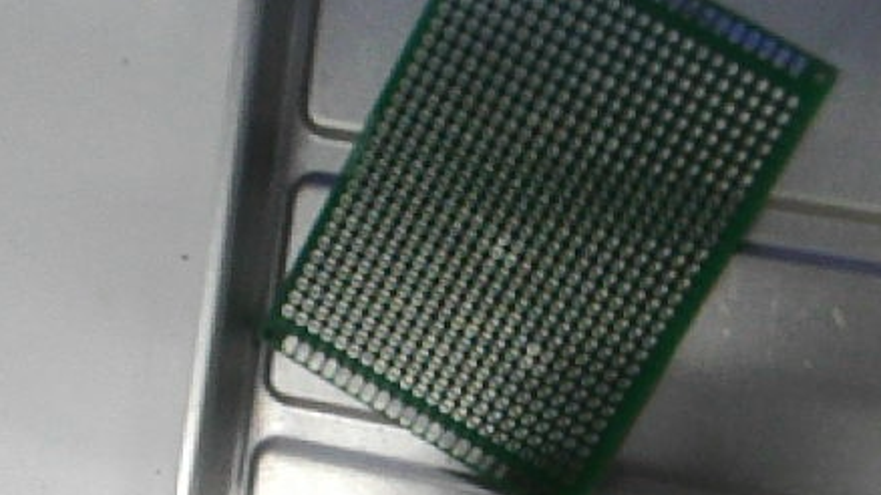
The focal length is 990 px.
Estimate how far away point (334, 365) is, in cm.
16.5
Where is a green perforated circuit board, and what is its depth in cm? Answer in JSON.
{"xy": [578, 139], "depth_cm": 15.4}
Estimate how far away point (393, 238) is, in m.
0.161
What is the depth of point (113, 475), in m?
0.176
